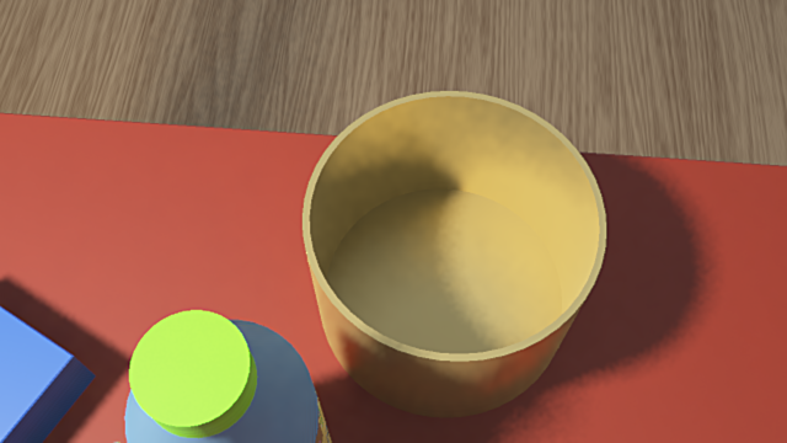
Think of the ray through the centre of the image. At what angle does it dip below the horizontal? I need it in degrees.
about 63 deg
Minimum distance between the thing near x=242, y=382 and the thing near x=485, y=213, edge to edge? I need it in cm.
about 2.2cm
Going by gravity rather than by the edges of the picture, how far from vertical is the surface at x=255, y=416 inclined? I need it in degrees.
about 29 deg
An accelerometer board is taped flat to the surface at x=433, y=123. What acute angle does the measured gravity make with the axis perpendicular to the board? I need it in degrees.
about 90 deg
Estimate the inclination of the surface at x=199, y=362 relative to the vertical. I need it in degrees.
about 90 deg
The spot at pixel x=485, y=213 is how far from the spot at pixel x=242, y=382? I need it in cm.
about 19.2cm
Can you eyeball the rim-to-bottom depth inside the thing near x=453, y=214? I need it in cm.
about 7.2cm
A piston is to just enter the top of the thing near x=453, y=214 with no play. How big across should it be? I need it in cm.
about 10.3cm
